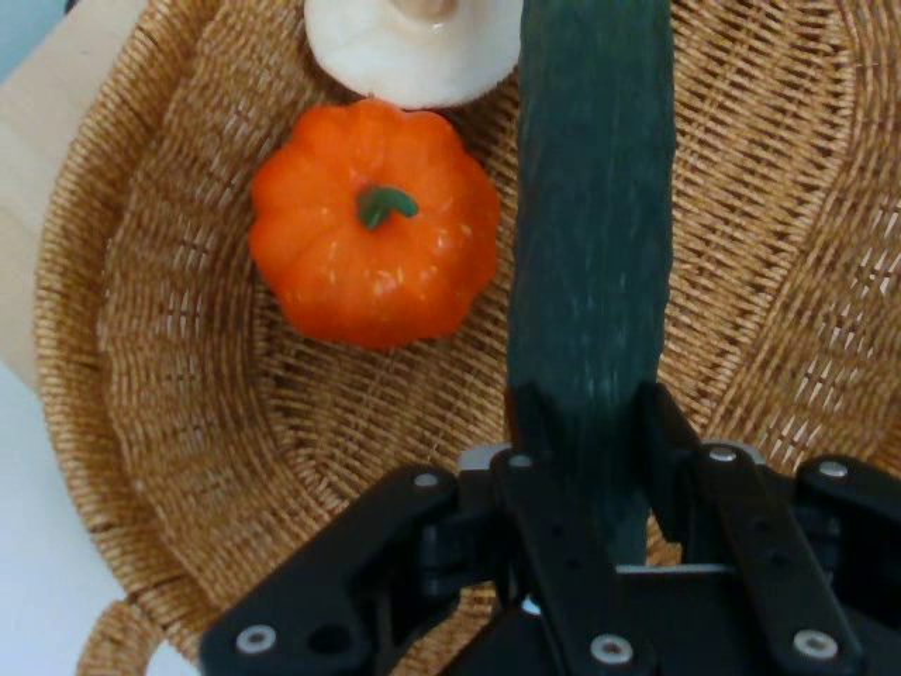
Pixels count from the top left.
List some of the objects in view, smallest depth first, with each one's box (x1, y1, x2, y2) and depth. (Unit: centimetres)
orange pumpkin: [249, 99, 500, 349]; 26.3 cm
white mushroom: [305, 0, 524, 108]; 28.8 cm
brown wicker basket: [35, 0, 901, 675]; 29.5 cm

